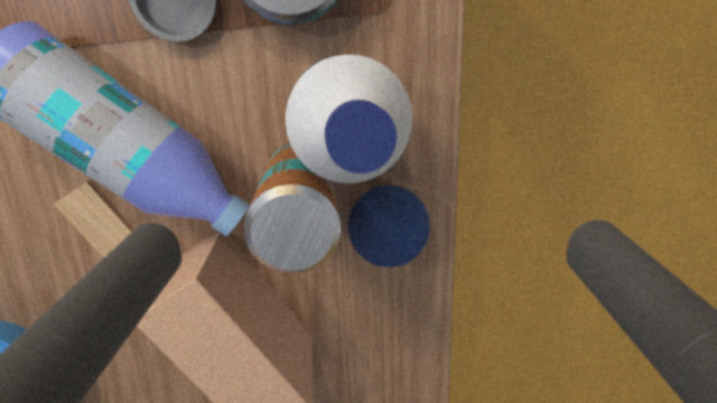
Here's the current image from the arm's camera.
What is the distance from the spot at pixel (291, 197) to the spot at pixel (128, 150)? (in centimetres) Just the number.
13
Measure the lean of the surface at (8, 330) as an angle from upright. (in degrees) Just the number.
19
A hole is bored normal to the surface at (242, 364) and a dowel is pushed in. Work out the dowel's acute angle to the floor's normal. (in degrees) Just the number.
0
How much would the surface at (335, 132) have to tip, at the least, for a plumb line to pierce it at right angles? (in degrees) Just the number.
0
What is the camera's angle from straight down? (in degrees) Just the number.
19
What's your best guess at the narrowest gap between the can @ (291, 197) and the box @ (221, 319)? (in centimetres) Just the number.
5
